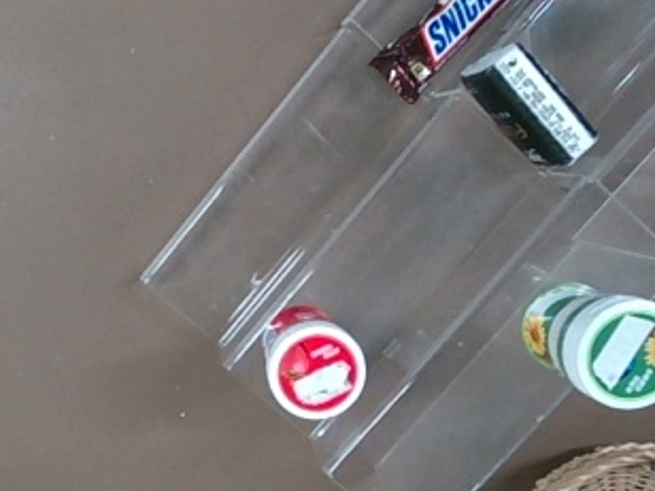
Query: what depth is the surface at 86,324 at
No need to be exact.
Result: 0.59 meters
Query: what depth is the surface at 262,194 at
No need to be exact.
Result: 0.60 meters
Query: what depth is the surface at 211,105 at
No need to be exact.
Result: 0.59 meters
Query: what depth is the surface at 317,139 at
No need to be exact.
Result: 0.60 meters
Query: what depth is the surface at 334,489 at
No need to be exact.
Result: 0.63 meters
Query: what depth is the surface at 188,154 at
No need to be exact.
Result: 0.59 meters
